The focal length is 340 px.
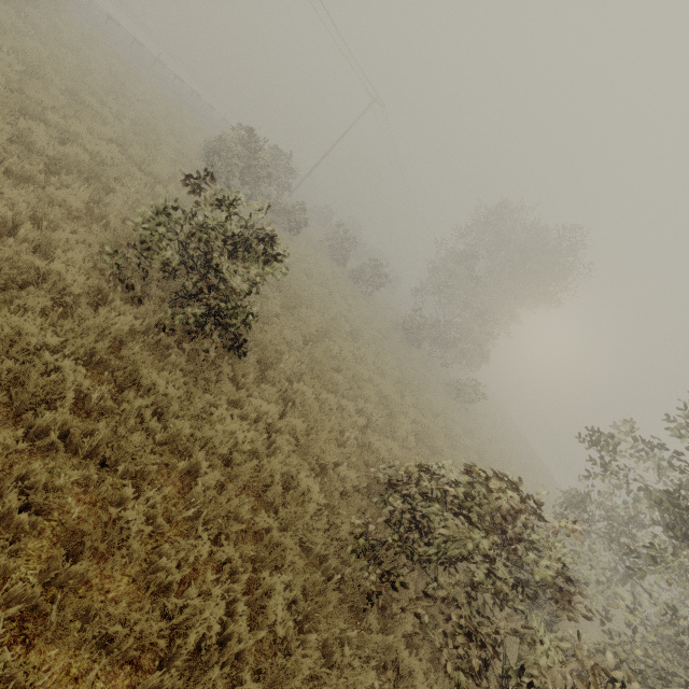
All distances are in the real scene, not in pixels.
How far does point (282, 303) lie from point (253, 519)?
307 inches

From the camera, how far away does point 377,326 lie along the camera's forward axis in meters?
20.7

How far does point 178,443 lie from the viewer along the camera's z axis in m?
4.85

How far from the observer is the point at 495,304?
28.5 meters

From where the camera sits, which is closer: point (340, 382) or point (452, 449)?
point (340, 382)

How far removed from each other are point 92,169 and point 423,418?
43.6 feet

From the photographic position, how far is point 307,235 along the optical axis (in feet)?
84.2

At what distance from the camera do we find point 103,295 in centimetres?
585

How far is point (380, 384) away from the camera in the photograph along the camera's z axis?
1269 cm

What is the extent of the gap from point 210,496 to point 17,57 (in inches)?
513

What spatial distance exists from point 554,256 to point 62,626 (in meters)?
29.7

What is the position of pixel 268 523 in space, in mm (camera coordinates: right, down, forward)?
(-1079, 2549, 4898)

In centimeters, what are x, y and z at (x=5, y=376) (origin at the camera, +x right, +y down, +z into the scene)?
(-369, 35, 376)

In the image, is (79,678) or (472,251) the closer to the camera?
(79,678)

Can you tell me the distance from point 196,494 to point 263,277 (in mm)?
3729

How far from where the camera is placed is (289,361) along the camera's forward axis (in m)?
8.63

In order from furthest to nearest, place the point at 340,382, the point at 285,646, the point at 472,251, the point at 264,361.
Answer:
1. the point at 472,251
2. the point at 340,382
3. the point at 264,361
4. the point at 285,646

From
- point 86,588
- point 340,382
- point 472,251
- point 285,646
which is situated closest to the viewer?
point 86,588

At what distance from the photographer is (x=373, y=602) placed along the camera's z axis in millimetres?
5176

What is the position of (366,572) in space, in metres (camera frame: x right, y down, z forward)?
(0.34, 3.52, 5.32)

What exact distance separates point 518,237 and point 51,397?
28755mm

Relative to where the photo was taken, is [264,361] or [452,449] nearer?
[264,361]

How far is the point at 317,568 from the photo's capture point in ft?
17.5
